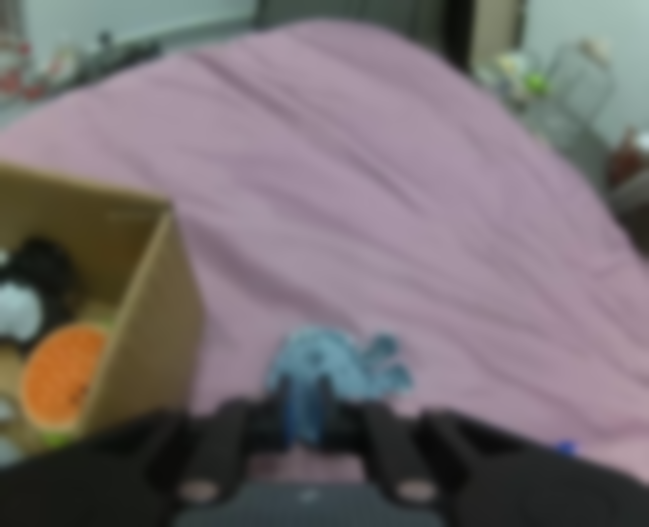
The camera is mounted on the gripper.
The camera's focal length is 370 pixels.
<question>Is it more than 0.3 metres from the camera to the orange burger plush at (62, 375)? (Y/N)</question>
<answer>N</answer>
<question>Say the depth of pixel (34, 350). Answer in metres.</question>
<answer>0.137 metres</answer>
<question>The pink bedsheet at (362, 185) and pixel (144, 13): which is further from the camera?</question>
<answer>pixel (144, 13)</answer>
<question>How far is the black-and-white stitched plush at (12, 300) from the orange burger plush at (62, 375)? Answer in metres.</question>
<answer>0.047 metres</answer>
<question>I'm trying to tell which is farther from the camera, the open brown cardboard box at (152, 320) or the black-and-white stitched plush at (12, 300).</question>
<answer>the black-and-white stitched plush</answer>
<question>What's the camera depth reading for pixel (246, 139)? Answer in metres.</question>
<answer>0.268 metres</answer>
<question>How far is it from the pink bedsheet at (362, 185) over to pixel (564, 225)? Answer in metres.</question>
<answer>0.236 metres</answer>
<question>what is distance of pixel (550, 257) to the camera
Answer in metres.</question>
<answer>0.297 metres</answer>
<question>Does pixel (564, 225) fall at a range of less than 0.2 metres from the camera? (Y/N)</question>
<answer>N</answer>
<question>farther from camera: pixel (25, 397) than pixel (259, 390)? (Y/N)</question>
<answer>N</answer>
